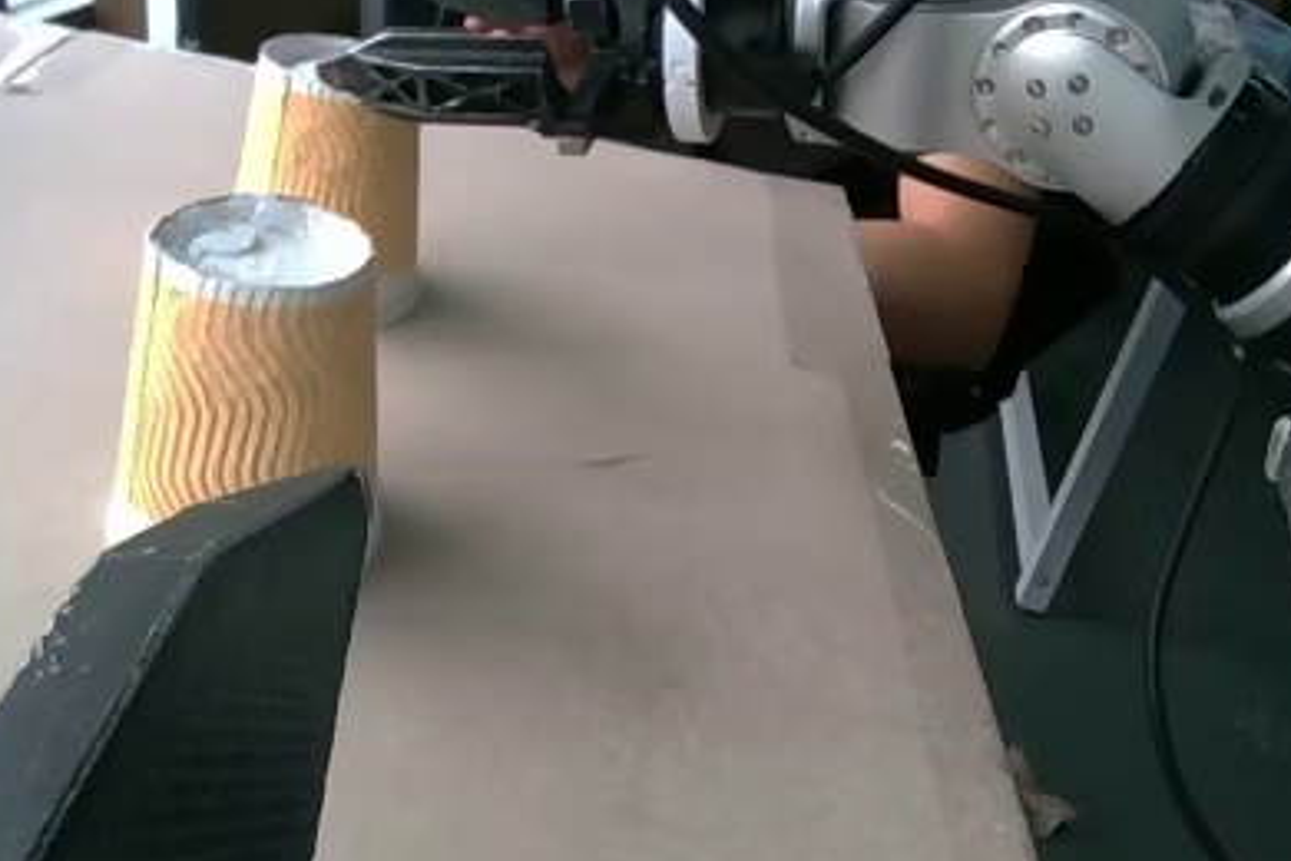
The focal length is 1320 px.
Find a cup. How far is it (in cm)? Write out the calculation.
Position in the image: (253, 339)
Endpoints: (130, 369), (372, 369)
Span in the image = 372 - 130 = 242 px
Real span: about 5.6 cm
Depth = focal length * real span / span in the image = 1320 * 5.6 / 242 = 30.5 cm
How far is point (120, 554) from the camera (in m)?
0.078
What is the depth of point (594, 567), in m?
0.373
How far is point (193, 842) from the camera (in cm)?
7.0
